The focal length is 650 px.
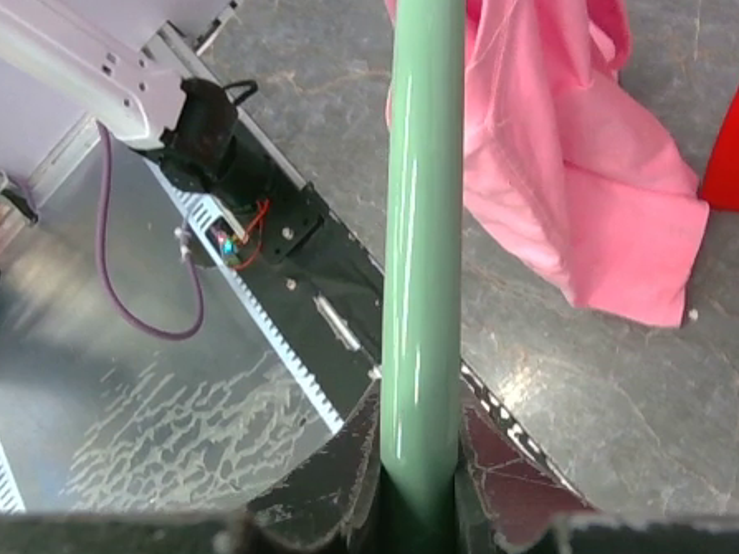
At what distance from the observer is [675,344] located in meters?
0.450

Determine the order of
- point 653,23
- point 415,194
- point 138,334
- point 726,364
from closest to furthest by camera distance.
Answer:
point 415,194 → point 726,364 → point 653,23 → point 138,334

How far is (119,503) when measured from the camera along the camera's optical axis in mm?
650

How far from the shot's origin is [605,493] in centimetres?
44.0

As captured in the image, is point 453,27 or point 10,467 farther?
point 10,467

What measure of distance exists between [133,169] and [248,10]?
9.20 inches

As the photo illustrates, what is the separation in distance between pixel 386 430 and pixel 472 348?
0.442 meters

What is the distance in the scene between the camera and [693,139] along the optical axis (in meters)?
0.493

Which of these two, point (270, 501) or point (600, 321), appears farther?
point (600, 321)

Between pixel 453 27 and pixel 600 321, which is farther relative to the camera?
pixel 600 321

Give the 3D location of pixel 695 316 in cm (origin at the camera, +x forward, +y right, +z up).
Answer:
(45.0, 23.8, -2.8)

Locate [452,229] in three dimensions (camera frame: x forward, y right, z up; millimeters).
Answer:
(98, 13, 7)

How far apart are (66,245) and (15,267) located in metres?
0.092

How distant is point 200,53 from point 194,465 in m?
0.493

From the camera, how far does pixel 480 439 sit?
103 mm

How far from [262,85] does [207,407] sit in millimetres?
361

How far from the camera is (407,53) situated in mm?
105

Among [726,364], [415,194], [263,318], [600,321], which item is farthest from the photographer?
[263,318]

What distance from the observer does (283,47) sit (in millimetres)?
755

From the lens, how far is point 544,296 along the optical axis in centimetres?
51.1

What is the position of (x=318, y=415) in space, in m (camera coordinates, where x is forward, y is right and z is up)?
(0.573, -0.045, -0.124)

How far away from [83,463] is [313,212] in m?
0.361

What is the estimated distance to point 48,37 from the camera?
47.0 cm
